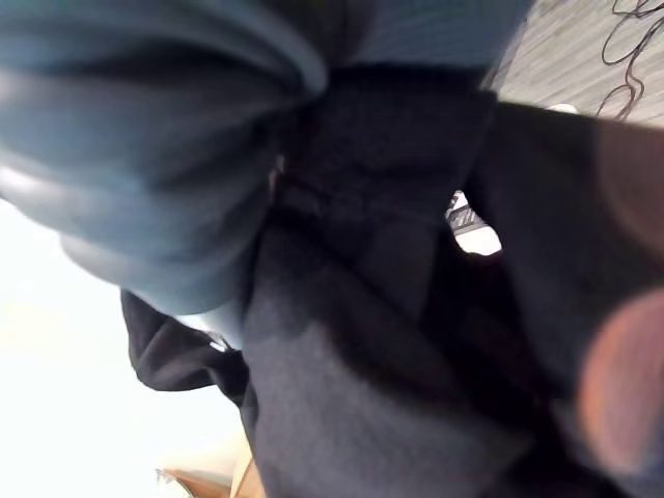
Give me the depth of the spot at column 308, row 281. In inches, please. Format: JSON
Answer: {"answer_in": 3}
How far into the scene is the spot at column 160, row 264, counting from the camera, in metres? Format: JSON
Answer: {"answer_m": 0.08}
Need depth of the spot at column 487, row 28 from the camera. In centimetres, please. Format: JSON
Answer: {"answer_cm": 6}
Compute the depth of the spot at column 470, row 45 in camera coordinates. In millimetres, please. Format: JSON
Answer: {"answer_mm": 62}
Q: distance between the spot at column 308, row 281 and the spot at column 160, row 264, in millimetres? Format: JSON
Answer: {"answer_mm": 35}
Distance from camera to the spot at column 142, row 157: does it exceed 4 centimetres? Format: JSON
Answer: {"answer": true}
